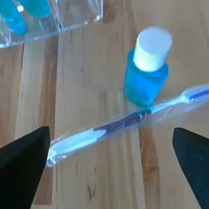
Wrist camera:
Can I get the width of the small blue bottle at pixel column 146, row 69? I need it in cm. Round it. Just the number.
3
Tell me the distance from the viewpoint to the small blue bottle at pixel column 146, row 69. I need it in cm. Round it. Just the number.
14
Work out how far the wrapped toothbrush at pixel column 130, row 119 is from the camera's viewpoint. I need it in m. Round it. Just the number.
0.20
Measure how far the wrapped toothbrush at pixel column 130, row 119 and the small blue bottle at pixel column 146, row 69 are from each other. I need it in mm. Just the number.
73
